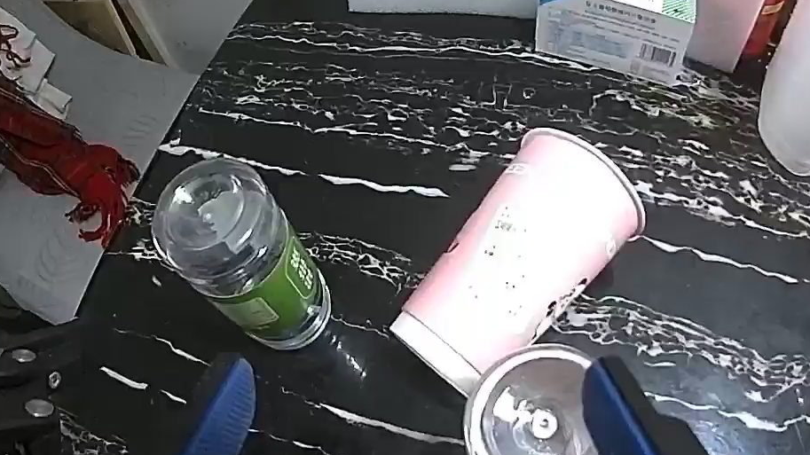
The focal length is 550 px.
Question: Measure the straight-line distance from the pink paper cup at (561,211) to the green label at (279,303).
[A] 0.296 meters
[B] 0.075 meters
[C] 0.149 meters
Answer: C

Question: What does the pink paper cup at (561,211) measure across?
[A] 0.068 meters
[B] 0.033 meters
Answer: A

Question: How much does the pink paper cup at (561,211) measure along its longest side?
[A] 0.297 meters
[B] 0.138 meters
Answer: B

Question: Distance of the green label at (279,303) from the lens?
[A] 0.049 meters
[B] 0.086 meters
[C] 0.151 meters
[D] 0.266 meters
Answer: D

